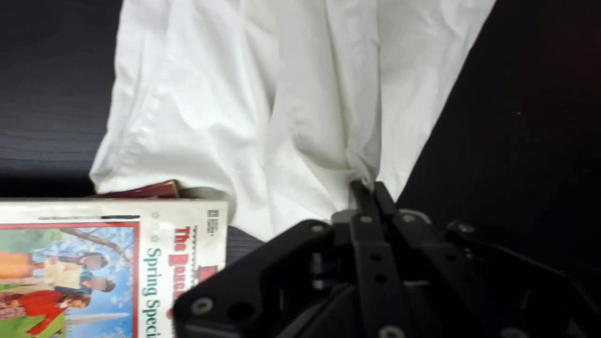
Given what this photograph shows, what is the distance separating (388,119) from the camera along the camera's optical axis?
0.275m

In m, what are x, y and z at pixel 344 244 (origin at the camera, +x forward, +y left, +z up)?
(0.121, -0.015, -0.026)

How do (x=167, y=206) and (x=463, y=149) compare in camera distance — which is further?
(x=463, y=149)

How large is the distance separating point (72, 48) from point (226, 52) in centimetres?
10.0

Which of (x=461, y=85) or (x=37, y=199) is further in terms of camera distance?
(x=461, y=85)

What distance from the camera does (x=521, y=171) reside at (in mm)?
347

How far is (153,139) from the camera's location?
23.4cm

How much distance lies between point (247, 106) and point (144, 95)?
6.6 centimetres

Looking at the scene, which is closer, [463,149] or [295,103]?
[295,103]

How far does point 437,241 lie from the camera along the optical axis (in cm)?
10.8

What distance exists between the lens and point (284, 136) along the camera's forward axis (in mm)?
199

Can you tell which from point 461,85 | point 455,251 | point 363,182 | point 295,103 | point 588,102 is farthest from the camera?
point 588,102

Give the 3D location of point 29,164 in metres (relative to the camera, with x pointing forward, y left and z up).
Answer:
(0.236, 0.186, 0.004)

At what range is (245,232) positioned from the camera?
0.892 feet

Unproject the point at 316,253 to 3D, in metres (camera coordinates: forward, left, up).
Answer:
(0.115, -0.005, -0.028)

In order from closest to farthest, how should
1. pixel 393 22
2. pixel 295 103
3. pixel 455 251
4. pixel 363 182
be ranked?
pixel 455 251, pixel 363 182, pixel 295 103, pixel 393 22

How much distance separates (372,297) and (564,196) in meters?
0.393

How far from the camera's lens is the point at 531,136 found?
34.0cm

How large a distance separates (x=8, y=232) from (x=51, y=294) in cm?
4.7

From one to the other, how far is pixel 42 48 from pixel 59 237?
12.1 centimetres

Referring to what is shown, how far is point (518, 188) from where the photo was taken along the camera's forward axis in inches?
13.83

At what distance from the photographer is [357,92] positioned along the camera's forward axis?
177 millimetres

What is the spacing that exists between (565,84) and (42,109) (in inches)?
17.47
